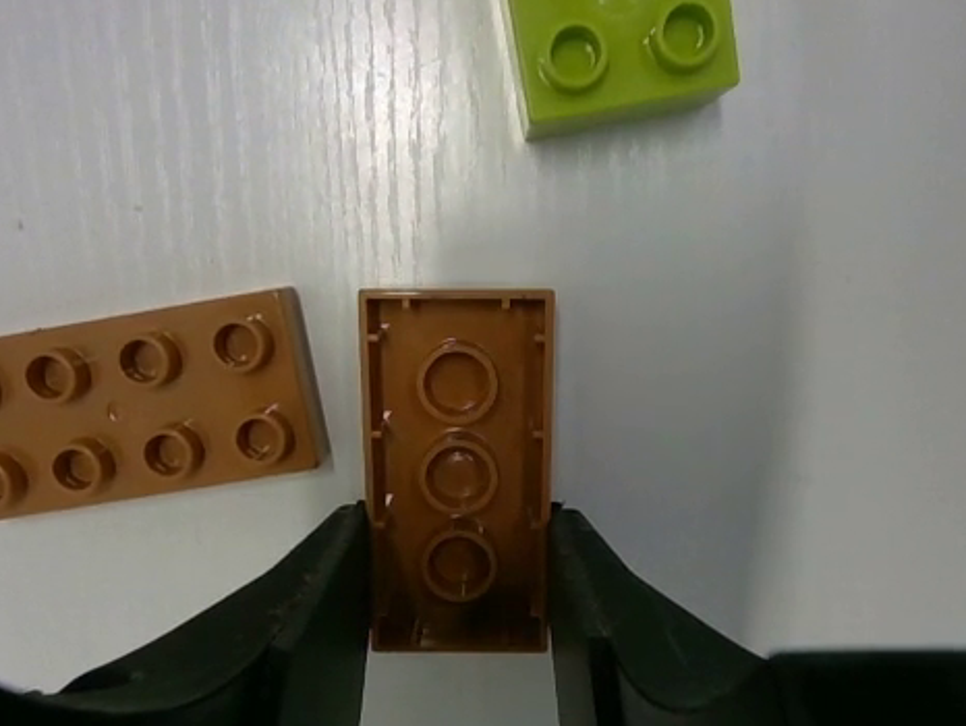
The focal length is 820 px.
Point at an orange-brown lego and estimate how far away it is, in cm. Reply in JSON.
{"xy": [183, 397], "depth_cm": 13.8}
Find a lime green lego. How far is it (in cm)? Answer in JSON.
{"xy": [620, 13], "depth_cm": 11.5}
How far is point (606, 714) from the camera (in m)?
0.070
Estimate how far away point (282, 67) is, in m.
0.134
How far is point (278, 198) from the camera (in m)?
0.139
